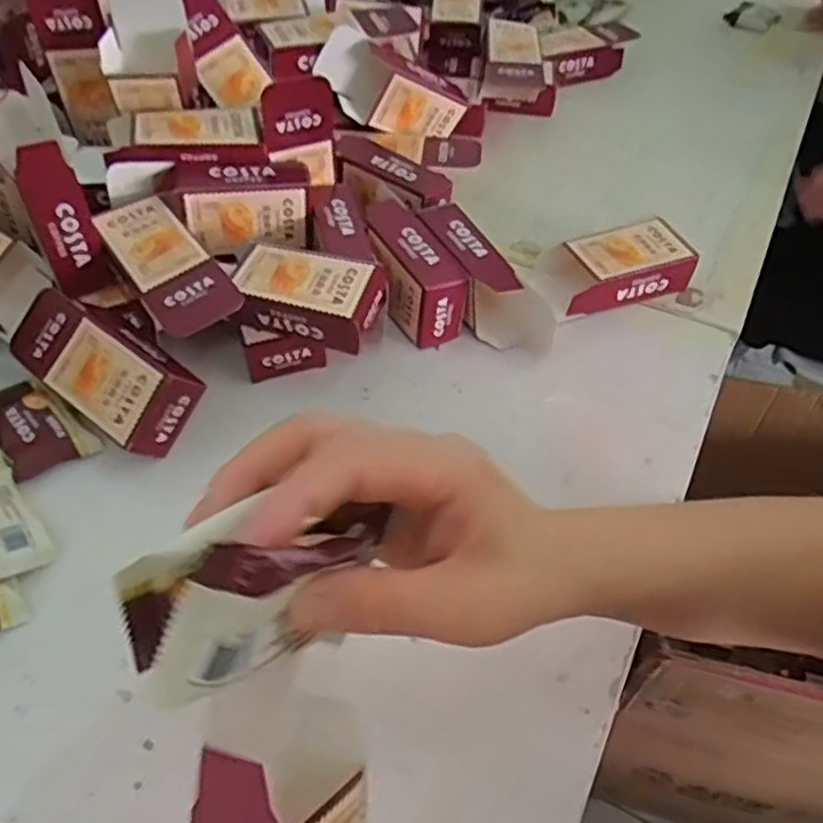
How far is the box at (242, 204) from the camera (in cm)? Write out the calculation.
Edge pixels: (157, 190), (309, 191)
True span ~ 11.3 cm
Apparent span = sqrt((309 - 157)**2 + (191 - 190)**2) = 152 px
Focal length ~ 740 px
Distance = focal length * true span / apparent span = 740 * 11.3 / 152 = 55.0 cm
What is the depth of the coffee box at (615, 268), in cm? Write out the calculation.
Edge pixels: (536, 288), (692, 246)
True span ~ 12.7 cm
Apparent span = sqrt((692 - 536)**2 + (288 - 246)**2) = 162 px
Distance = focal length * true span / apparent span = 740 * 12.7 / 162 = 58.0 cm
